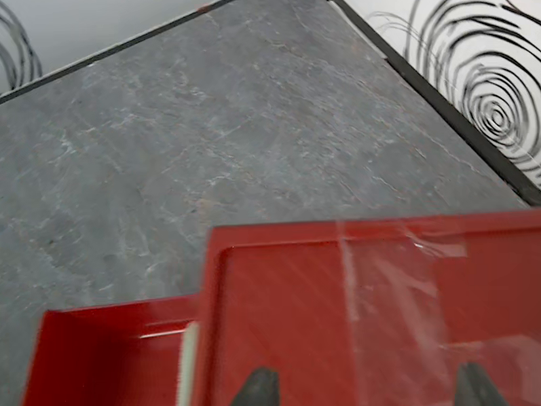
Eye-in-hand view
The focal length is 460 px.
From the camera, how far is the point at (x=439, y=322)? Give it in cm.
21.8cm
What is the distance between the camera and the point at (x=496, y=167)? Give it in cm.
50.8cm
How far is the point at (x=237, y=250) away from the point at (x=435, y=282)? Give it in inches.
4.0in
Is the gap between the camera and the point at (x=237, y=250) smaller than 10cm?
no
